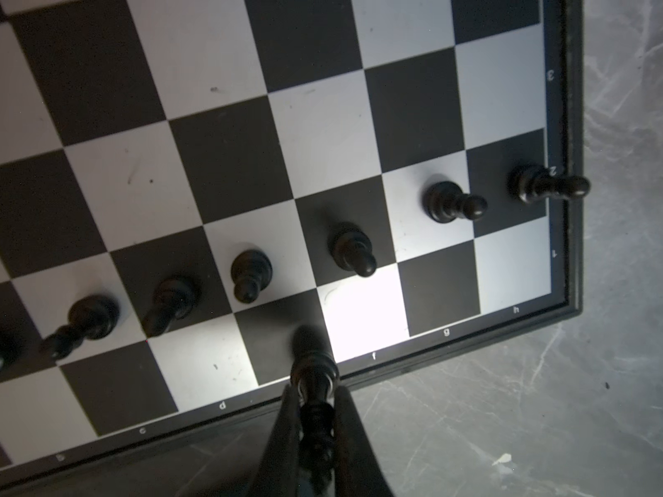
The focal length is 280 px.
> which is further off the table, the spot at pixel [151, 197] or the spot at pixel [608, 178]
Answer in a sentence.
It's the spot at pixel [151, 197].
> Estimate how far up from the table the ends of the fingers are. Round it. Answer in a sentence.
The tips are 2 inches up.
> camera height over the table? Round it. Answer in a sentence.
It's 5 inches up.
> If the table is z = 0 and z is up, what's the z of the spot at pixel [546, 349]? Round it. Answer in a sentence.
It's 0 inches up.
